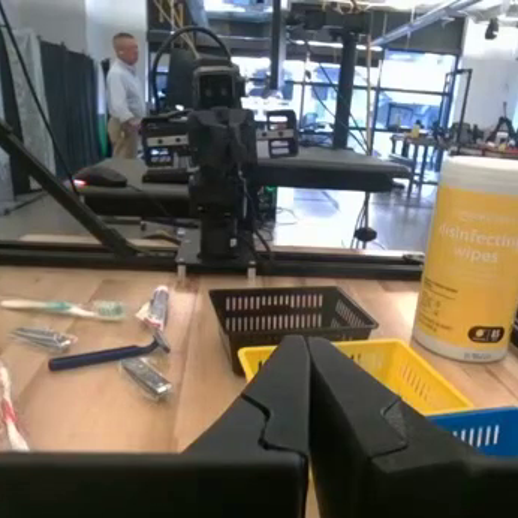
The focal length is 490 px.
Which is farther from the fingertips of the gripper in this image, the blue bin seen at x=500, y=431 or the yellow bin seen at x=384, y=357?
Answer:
The yellow bin.
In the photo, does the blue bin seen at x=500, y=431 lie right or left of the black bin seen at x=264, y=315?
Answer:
Right.
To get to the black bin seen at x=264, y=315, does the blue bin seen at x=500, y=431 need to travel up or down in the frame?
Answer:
Up.
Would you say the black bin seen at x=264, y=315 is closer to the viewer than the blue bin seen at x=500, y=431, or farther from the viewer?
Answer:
Farther.
